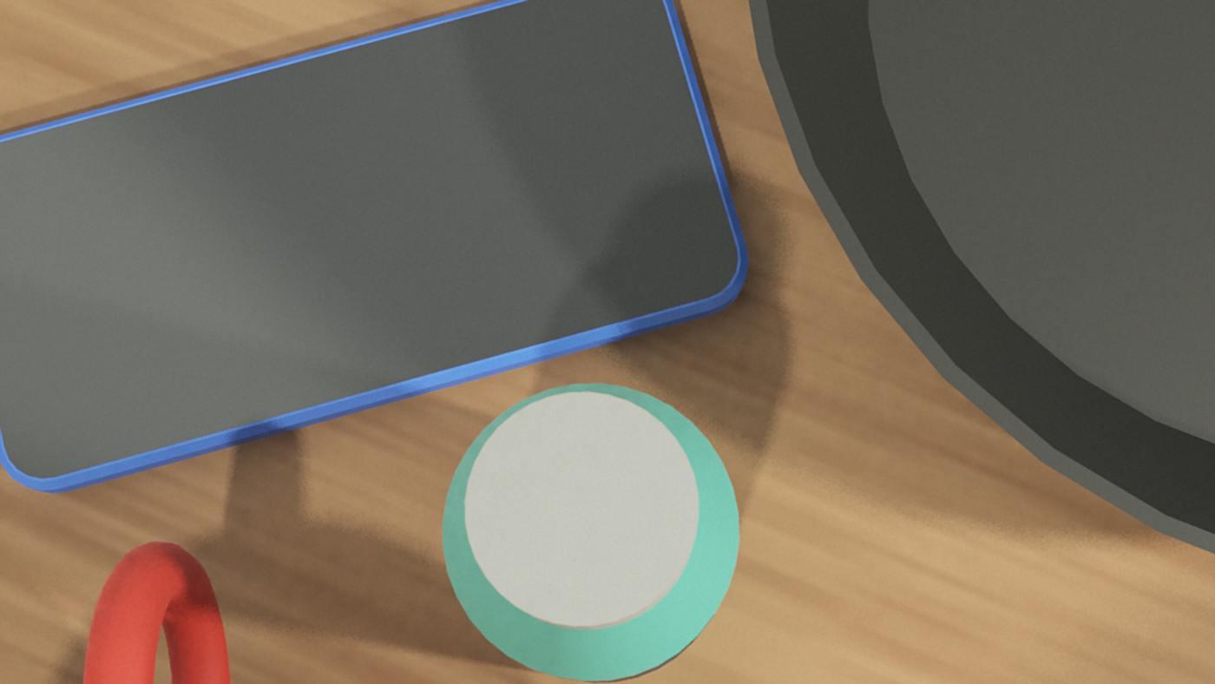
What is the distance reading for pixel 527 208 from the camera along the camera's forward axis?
13.10 inches

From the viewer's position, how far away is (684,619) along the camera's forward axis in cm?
24.8

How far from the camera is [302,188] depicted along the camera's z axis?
1.098ft

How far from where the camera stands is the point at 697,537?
0.242 meters

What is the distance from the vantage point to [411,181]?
33.4 centimetres

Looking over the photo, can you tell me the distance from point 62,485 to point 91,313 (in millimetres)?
32

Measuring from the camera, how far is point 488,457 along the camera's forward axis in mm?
227

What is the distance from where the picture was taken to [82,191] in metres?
0.336

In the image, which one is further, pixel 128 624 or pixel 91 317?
pixel 91 317

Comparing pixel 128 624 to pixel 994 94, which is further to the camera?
pixel 994 94

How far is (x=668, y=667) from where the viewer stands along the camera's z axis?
0.324 meters

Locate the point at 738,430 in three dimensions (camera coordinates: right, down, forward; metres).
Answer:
(0.025, 0.017, 0.332)

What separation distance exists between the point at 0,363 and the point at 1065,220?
0.202m

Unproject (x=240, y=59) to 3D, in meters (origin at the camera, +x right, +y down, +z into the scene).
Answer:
(-0.072, -0.056, 0.349)

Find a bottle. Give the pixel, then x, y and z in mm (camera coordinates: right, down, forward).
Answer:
(591, 532), at (-2, 24, 225)

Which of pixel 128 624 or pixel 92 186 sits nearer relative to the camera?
pixel 128 624

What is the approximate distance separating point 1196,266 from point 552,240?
12.1 centimetres
